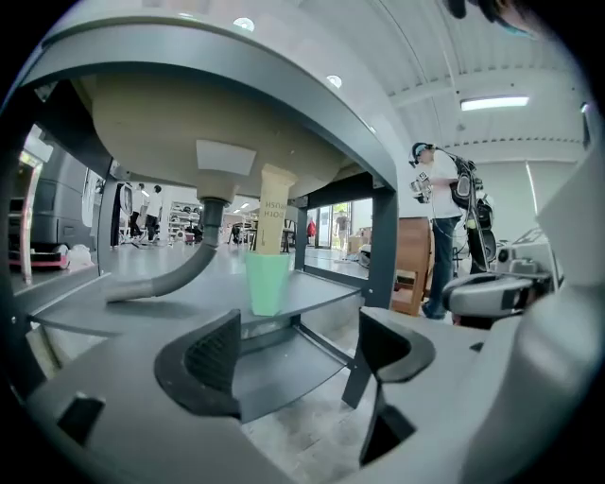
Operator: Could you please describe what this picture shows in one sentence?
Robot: A fisheye view from a gripper shows a pale green cup with a yellowish, printed object standing in it on a grey shelf beneath a beige basin with a drain pipe, while a person wearing a cap stands in the room to the right.
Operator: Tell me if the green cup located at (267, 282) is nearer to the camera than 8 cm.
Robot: no
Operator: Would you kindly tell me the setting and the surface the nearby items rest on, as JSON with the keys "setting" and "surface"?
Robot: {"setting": "a large indoor room with a white ceiling", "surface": "a grey shelf in a dark metal frame"}
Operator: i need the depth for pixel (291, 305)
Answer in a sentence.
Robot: The range from the camera to pixel (291, 305) is 24.7 cm.
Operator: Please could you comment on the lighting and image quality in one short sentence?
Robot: The scene is brightly lit, with strong fisheye distortion and dark corners.
